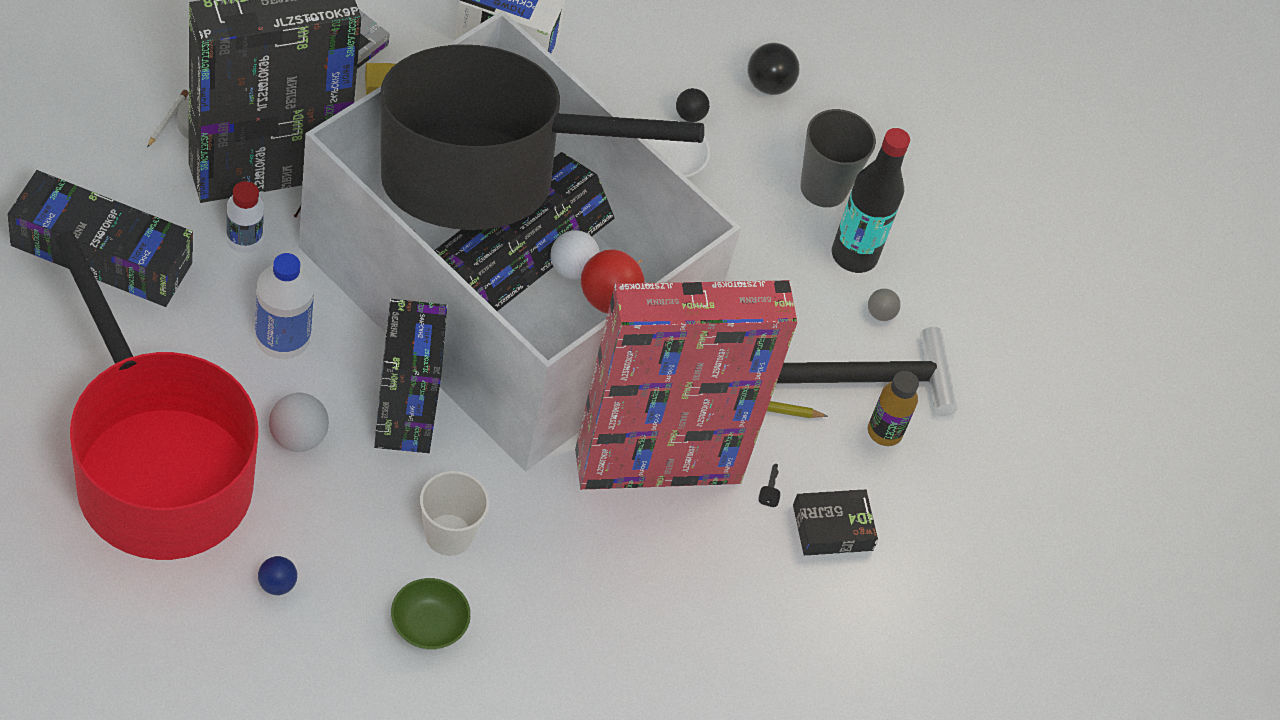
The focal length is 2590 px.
[INFO] the cup at 452,511 camera distance: 2.91 m
[INFO] depth reading for the ball at 692,105: 3.25 m
[INFO] depth to the box at 102,237: 2.97 m
[INFO] the spot at 705,162 depth estimate: 3.21 m
